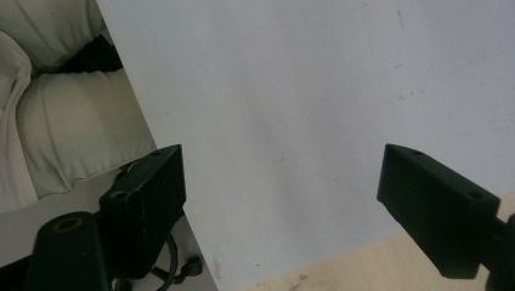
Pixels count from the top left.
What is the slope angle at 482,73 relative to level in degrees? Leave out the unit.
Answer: 0
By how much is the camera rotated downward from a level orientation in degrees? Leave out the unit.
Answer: 84
